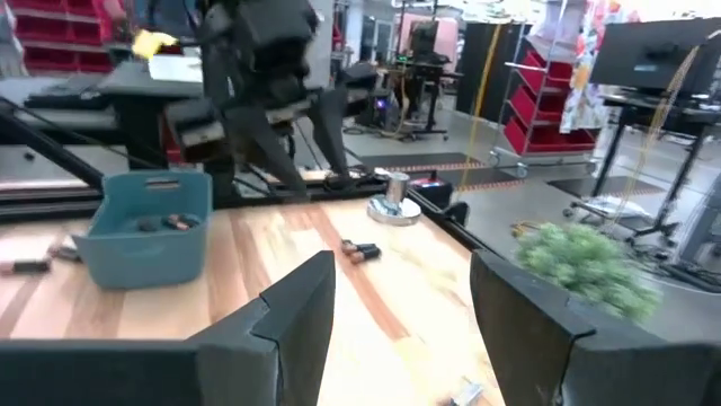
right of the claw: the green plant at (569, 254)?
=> Yes.
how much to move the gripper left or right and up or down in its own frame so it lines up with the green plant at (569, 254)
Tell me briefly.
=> Shift 19.2 cm right and 11.7 cm down.
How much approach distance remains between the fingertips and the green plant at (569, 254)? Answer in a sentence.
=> Along where the gripper points, the separation between its tips and the green plant at (569, 254) is 22.5 cm.
